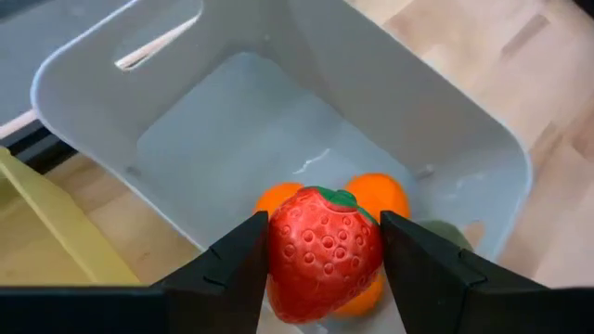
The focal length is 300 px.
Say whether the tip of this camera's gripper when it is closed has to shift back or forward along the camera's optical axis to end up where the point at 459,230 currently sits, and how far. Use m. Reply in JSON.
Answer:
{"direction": "forward", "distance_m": 0.054}

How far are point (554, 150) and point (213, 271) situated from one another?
305mm

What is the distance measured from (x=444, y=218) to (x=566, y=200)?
0.139 m

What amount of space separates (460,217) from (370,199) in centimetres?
5.1

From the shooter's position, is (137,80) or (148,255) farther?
(148,255)

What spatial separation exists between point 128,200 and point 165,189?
0.024 metres

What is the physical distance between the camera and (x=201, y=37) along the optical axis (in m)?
0.178

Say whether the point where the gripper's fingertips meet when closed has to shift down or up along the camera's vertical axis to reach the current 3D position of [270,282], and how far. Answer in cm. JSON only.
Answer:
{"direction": "down", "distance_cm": 1.8}

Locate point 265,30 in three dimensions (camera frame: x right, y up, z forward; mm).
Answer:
(-23, 96, 206)

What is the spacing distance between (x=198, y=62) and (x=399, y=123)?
13.5cm

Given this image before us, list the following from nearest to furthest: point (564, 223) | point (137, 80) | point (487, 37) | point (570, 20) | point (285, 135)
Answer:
point (137, 80), point (285, 135), point (564, 223), point (487, 37), point (570, 20)

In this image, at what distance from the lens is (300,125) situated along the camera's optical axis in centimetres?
21.6

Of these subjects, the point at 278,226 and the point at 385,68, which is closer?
the point at 278,226

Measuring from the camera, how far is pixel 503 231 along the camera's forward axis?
5.43 inches

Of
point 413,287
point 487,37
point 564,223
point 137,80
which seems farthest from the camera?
point 487,37

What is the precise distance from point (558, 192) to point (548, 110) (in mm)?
76

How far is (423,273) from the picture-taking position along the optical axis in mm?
75

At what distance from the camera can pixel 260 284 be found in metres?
0.084

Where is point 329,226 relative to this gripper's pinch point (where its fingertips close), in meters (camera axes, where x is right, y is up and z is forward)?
(-0.001, 0.001, -0.017)

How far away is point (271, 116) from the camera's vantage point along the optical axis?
0.215m

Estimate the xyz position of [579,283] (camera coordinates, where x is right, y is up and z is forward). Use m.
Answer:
(0.209, -0.085, 0.222)

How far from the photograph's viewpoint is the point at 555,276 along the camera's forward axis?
8.69 inches

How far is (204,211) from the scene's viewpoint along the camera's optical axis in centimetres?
19.0

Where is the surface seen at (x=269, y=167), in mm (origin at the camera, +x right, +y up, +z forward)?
(-20, 2, 205)

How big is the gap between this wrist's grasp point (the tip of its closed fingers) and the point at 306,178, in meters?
0.098

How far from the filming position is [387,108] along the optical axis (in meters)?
0.189

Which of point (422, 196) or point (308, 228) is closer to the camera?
point (308, 228)
